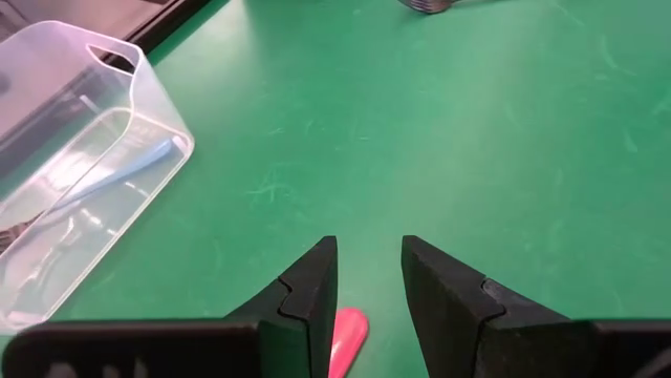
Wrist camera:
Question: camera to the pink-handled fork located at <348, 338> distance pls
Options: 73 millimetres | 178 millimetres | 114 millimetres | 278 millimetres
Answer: 178 millimetres

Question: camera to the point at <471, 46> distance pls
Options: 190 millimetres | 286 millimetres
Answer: 286 millimetres

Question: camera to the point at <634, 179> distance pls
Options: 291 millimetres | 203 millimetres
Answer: 203 millimetres

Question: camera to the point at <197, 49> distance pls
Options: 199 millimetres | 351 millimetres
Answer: 351 millimetres

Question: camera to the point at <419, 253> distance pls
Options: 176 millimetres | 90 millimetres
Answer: 90 millimetres

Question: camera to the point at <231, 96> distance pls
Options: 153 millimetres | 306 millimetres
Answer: 306 millimetres

